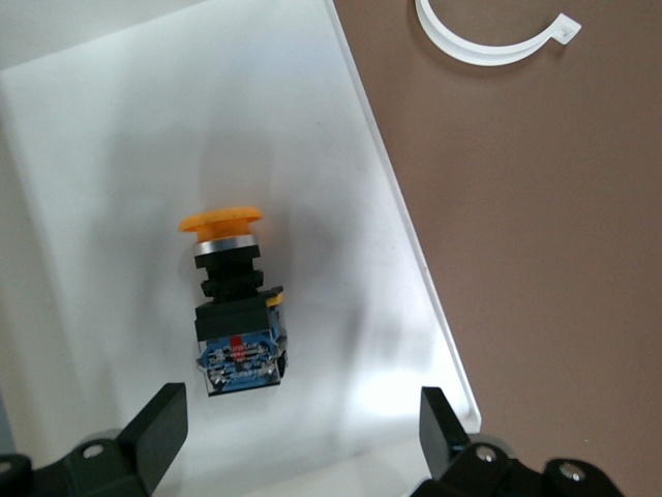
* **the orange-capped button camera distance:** 7.0 inches
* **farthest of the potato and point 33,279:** potato not visible
